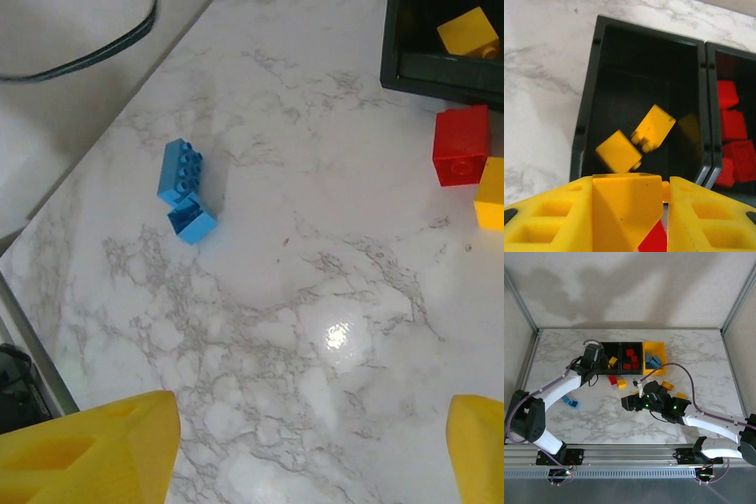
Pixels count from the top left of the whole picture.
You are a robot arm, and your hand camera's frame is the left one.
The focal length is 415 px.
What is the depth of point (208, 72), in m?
0.49
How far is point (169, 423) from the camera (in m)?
0.09
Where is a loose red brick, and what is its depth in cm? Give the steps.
Pixel: (462, 144)
Endpoints: (460, 109), (460, 185)
Size in the image = 185 - 109 = 76 px
Actual size ≈ 4.8 cm
Depth = focal length · actual size / size in the image = 415 · 4.8 / 76 = 26.2 cm
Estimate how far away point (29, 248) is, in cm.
49.2
